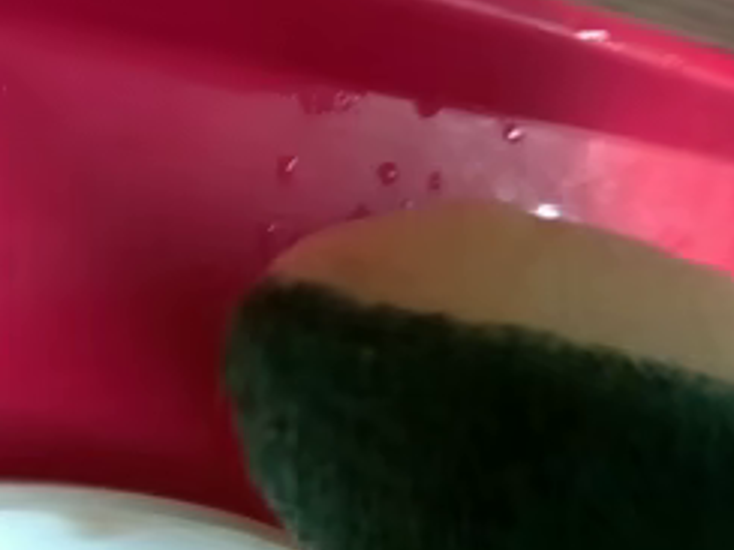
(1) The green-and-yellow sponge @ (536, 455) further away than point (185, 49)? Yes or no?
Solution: No
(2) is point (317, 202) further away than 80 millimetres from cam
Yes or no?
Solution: Yes
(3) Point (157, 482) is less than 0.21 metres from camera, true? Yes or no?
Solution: Yes
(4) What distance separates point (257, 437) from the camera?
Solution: Point (257, 437) sits about 8.5 centimetres away.
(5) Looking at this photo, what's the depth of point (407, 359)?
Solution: About 7.6 centimetres.
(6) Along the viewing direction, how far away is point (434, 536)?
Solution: Depth: 7.4 centimetres.
